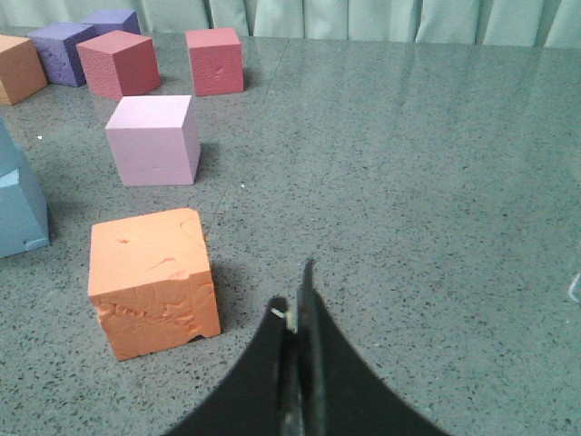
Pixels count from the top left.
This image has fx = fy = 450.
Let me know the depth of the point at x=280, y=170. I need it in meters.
0.424 metres.
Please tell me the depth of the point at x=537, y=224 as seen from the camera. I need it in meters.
0.361 metres.
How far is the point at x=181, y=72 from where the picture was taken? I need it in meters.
0.610 metres.
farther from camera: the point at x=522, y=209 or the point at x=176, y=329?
The point at x=522, y=209.
